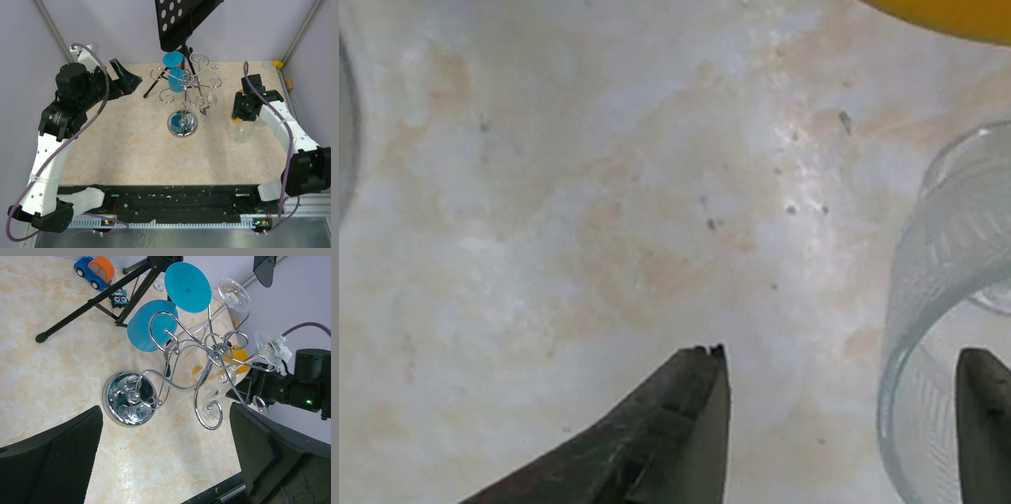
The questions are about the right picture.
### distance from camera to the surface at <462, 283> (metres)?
0.320 metres.

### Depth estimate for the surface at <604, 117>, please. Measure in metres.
0.286 metres.

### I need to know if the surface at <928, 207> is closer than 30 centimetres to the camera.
Yes.

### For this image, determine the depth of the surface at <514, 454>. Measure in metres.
0.340 metres.

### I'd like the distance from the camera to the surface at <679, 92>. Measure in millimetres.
277 millimetres.

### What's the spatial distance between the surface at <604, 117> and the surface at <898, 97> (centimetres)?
8.6 centimetres.

